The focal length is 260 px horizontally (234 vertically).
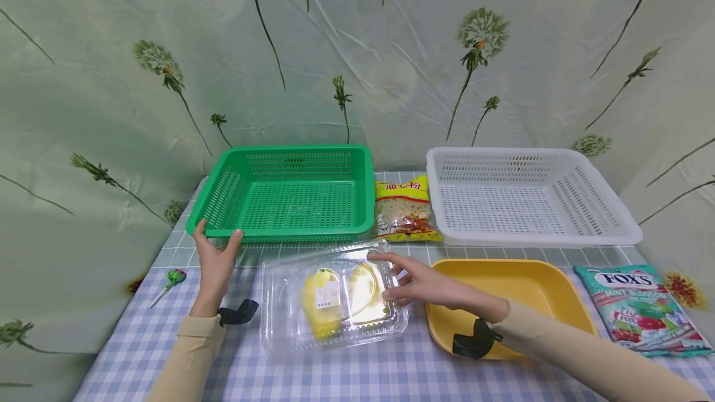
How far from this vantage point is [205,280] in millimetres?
402

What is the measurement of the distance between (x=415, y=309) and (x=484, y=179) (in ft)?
1.24

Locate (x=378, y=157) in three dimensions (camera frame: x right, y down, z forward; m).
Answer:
(0.046, -0.131, 0.703)

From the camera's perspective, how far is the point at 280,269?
529 millimetres

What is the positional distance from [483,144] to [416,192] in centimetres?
21.7

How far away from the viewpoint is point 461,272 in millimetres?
462

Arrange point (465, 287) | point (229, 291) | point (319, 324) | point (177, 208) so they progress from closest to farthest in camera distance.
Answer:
point (465, 287) < point (319, 324) < point (229, 291) < point (177, 208)

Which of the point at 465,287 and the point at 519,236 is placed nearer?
the point at 465,287

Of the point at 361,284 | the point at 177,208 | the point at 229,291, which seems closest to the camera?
the point at 361,284

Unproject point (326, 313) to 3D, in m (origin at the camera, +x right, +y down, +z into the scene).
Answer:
(-0.054, 0.192, 0.403)

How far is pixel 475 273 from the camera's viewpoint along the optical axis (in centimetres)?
46.2

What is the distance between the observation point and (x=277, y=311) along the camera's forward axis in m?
0.47

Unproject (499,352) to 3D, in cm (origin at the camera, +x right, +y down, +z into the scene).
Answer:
(20.2, 24.6, 38.2)

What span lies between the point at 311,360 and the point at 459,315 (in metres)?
0.26

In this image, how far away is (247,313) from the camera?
16.48 inches

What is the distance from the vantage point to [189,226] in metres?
0.47

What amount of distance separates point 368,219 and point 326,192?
21.0cm

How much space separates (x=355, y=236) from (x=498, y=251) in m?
0.30

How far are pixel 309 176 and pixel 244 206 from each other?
0.20m

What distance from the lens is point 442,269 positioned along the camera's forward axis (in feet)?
1.52

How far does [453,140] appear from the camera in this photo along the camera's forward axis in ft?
2.10

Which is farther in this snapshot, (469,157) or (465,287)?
(469,157)

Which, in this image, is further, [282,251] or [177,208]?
[177,208]
